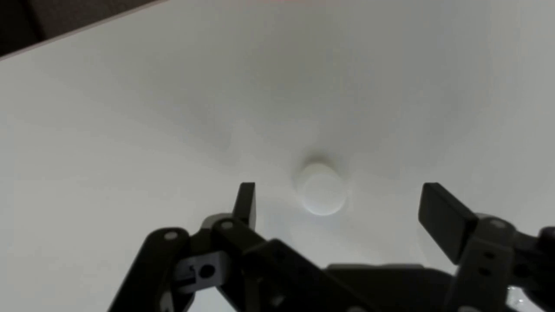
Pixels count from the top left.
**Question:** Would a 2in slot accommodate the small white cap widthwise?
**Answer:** yes

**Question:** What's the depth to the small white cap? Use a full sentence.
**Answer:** Seen from the camera, the small white cap lies at a depth of 7in.

